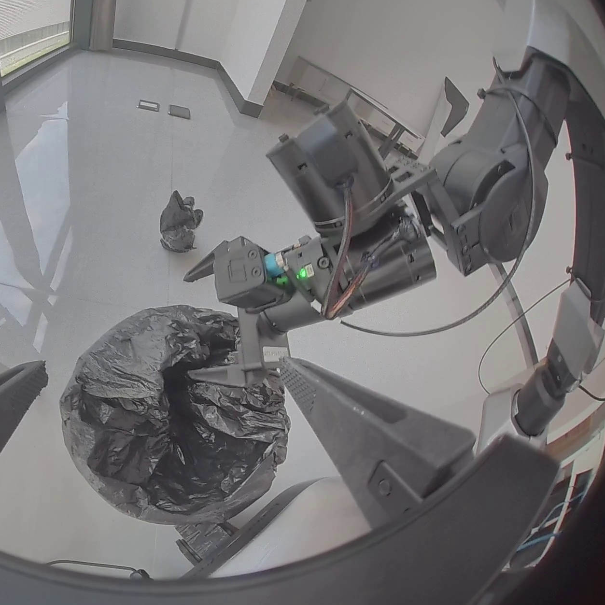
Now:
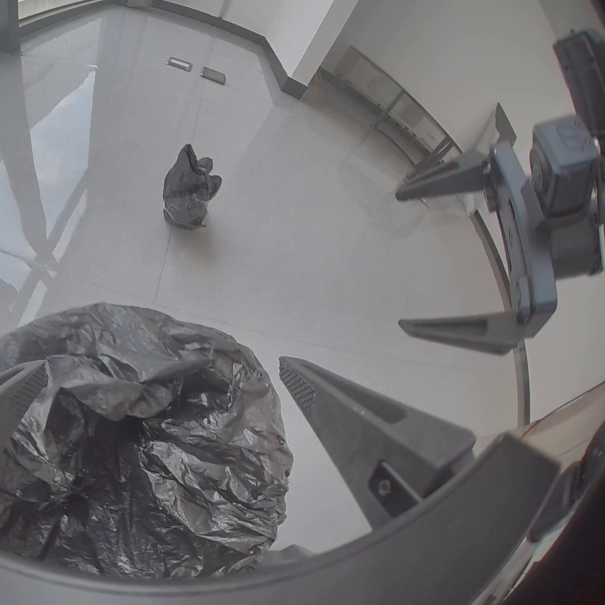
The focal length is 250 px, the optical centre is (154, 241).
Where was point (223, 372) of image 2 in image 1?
[228, 334]
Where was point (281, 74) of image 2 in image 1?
[238, 97]
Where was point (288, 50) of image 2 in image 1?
[242, 73]
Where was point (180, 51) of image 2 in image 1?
[145, 89]
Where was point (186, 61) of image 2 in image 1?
[153, 101]
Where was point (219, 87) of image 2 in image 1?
[186, 122]
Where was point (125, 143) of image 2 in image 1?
[118, 188]
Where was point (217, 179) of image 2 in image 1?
[199, 212]
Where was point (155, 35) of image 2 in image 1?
[121, 77]
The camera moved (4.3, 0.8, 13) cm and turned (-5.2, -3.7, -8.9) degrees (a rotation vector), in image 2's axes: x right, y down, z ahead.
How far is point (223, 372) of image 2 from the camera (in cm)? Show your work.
Same point in image 1: (228, 334)
Lens distortion: too large to triangulate
Depth ≈ 16.1 cm
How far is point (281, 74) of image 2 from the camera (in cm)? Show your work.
Same point in image 1: (238, 97)
Lens distortion: too large to triangulate
Depth ≈ 122.8 cm
